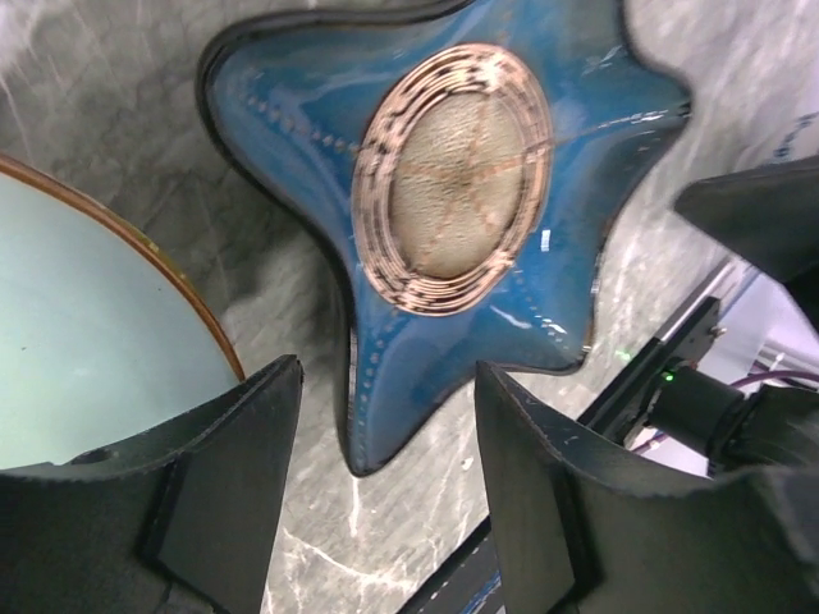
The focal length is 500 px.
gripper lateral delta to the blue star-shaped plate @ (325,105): 1.8 cm left
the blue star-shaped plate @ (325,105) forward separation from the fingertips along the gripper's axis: 5.2 cm
